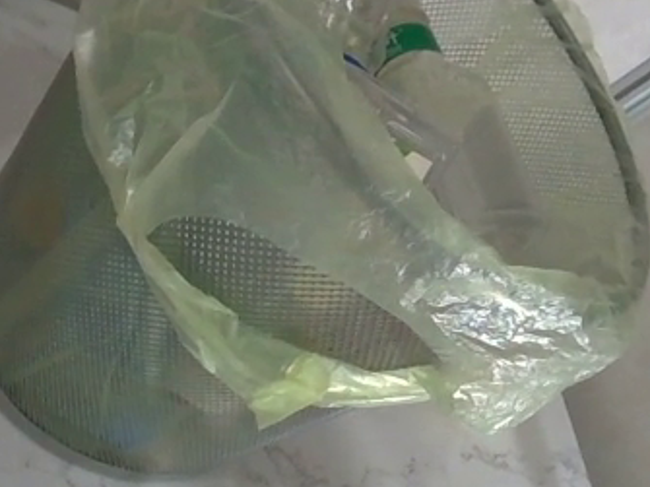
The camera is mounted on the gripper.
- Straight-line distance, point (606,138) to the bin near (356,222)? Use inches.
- 9.5 in.
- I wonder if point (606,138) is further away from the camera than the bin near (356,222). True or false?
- True.
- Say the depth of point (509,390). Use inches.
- 10.1 in.
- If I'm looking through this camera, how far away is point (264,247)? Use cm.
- 25.9 cm.
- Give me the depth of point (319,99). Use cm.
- 21.2 cm.
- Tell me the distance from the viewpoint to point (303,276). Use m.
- 0.265 m.
